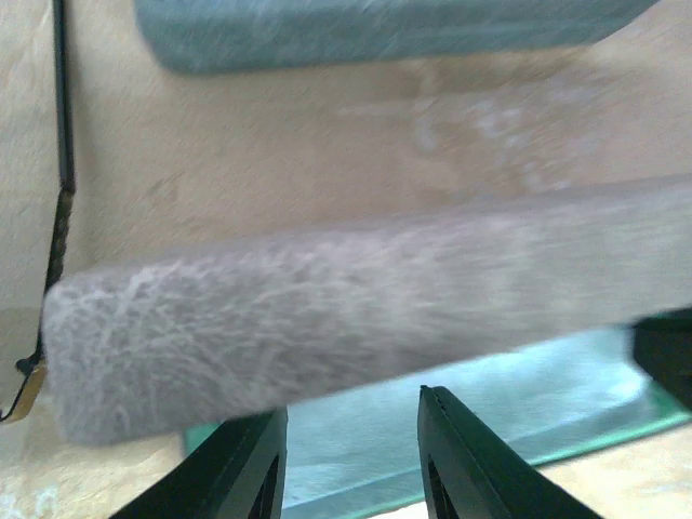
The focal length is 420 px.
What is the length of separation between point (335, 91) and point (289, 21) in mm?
34

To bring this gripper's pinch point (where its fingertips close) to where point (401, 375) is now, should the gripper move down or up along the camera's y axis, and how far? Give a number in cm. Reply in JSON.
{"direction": "up", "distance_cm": 2.1}

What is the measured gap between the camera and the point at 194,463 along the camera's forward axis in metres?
0.061

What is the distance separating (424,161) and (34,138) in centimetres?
11.5

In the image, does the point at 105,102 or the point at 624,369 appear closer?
the point at 105,102

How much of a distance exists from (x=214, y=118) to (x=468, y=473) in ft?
0.373

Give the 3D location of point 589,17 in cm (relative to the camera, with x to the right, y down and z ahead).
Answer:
(7.7, -7.7, 13.3)

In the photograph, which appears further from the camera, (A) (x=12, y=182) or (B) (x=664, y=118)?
(B) (x=664, y=118)

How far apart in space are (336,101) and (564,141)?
0.085m

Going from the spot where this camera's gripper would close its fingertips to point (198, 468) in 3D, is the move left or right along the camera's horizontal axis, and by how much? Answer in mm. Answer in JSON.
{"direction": "left", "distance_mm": 23}

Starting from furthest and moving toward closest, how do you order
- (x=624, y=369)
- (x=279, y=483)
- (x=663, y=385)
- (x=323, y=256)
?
(x=624, y=369)
(x=663, y=385)
(x=279, y=483)
(x=323, y=256)

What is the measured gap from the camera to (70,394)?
0.135 feet

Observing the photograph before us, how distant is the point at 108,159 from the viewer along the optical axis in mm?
119

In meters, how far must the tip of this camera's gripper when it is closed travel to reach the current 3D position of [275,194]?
0.068

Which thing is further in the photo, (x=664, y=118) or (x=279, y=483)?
(x=664, y=118)

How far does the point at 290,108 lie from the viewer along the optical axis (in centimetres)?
13.1

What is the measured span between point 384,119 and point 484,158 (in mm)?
38

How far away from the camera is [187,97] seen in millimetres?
125

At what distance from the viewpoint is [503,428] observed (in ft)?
0.458

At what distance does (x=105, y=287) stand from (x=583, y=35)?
0.170m

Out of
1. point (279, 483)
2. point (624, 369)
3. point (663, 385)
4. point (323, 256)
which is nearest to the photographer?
point (323, 256)

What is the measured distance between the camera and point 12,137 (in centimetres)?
11.4

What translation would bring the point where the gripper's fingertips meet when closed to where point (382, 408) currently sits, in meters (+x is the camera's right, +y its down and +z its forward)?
(0.009, 0.012, 0.035)

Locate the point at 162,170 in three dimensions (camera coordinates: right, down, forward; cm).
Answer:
(-5.4, -2.6, 12.2)

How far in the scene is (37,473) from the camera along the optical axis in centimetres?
11.1

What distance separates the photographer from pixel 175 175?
12.3 centimetres

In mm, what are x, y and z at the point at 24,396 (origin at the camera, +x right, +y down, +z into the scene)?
(-75, 31, 97)
